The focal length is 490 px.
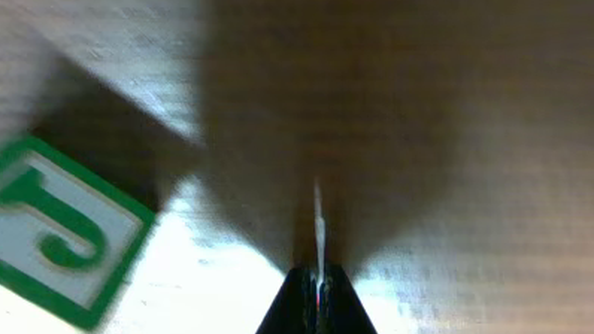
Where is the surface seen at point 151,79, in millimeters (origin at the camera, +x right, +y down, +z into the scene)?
(-25, -15, 82)

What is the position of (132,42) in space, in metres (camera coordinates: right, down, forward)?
(-0.027, -0.021, 0.080)

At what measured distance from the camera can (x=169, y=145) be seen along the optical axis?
88 millimetres

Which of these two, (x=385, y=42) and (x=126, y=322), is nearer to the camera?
(x=385, y=42)

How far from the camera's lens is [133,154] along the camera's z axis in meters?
0.09

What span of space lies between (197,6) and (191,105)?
1.7 centimetres

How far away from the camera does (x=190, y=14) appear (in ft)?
0.25

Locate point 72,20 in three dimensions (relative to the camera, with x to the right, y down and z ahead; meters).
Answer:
(-0.037, -0.024, 0.079)

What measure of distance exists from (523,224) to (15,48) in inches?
3.77

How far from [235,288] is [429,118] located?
0.05 m

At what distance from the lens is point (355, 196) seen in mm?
90

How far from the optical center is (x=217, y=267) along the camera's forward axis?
99mm

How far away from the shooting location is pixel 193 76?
0.268 ft

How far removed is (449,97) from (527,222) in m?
0.03

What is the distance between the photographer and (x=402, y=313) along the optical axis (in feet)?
0.33

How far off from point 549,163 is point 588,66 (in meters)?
0.02

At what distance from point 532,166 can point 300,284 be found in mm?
46

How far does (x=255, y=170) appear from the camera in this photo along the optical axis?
0.09m

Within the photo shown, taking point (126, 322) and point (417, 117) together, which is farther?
point (126, 322)

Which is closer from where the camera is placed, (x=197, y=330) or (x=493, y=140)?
(x=493, y=140)

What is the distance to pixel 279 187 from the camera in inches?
3.54
